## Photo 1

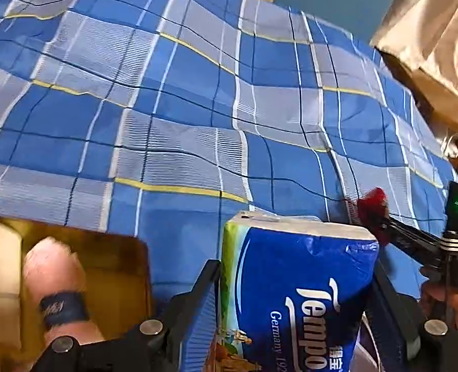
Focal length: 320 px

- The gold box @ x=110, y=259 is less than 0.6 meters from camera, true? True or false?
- true
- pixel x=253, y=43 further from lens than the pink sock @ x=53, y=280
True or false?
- true
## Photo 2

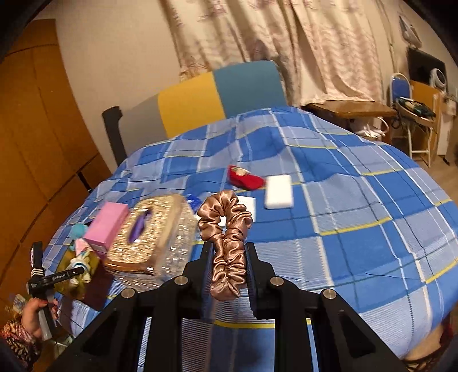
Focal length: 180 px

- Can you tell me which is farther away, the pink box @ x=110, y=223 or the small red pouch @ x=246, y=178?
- the small red pouch
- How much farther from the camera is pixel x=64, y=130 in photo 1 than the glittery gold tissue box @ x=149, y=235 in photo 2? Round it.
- 0.11 meters
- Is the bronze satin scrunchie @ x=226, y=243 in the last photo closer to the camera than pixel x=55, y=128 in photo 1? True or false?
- true
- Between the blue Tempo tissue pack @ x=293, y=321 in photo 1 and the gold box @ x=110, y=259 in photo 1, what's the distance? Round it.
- roughly 0.24 meters
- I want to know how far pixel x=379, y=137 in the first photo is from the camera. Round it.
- roughly 0.57 meters
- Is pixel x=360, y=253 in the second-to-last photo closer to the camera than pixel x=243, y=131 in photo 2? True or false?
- true
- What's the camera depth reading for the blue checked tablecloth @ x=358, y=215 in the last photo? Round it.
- roughly 0.28 meters
